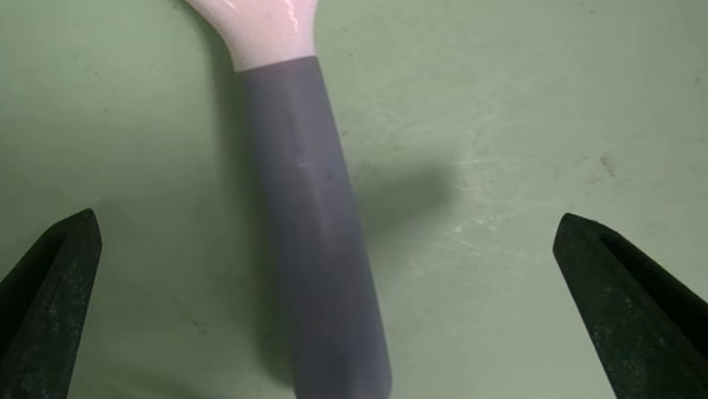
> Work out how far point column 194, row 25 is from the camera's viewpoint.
13.2cm.
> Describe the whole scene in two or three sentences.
A utensil or tool with a grey-purple handle and a glossy pale pink upper part lies on a scuffed, pale green surface. Two dark, pointed gripper fingers reach in from the left and right edges. Soft shadows fall on the surface around the handle.
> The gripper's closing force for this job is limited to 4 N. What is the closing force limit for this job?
4 N
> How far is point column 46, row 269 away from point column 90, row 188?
3.9cm.
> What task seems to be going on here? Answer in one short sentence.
The gripper seems to be lining up to grasp the object lying between its open fingers.
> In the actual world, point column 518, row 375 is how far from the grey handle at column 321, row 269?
7.5cm.
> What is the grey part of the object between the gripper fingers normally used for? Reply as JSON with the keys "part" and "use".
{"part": "handle", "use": "holding the utensil or tool by hand"}
